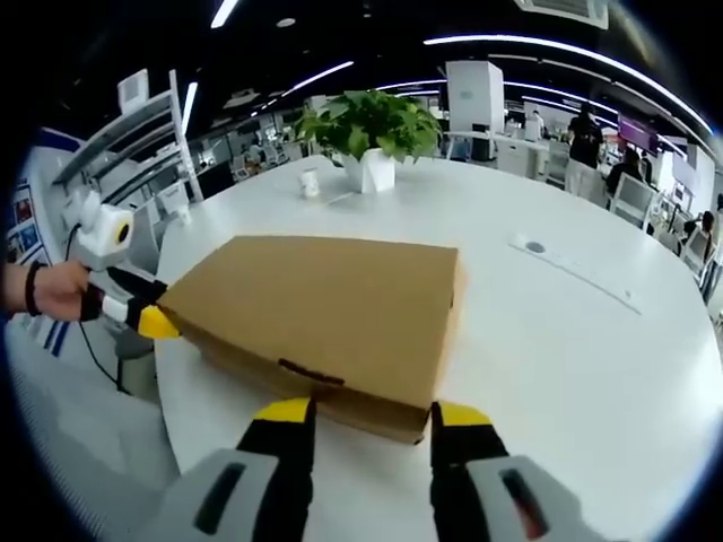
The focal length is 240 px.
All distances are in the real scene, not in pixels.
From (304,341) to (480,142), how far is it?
4732 millimetres

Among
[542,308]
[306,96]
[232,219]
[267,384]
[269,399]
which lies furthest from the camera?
[306,96]

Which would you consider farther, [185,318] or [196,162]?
[196,162]

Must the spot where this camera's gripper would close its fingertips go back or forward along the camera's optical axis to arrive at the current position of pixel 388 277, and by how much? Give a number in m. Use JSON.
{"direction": "forward", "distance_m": 0.036}

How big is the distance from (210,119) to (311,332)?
707.7 cm

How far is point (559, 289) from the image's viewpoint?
270 millimetres

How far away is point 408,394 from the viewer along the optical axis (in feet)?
0.316

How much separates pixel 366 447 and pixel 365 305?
0.123m

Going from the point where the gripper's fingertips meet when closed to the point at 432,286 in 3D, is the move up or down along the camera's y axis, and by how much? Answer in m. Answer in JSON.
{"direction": "up", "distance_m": 0.058}

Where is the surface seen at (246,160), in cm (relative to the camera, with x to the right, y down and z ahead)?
(-286.4, -297.3, 431.1)

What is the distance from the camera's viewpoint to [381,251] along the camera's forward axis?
0.621 feet

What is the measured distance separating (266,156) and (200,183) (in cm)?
347.0

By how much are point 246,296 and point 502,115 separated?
5.944 meters

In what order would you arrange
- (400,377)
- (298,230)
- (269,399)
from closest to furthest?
(400,377)
(269,399)
(298,230)

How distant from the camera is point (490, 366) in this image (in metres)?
0.208

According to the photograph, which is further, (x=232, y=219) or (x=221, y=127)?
(x=221, y=127)

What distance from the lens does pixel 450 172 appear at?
76.4 cm

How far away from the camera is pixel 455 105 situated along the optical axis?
3.780 metres

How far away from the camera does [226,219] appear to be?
0.680m

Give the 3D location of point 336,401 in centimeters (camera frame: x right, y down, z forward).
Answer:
(-1.9, 5.9, 11.7)

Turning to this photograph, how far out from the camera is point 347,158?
0.561m

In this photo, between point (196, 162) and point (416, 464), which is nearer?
point (416, 464)

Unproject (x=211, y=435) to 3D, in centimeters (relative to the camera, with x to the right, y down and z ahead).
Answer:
(-16.5, 15.0, 17.0)

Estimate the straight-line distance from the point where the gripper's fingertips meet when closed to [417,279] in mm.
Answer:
72

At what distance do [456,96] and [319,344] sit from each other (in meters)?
5.799

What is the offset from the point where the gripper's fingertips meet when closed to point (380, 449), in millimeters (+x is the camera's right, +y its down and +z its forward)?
(-5, 75, 36)

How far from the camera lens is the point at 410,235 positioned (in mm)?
415
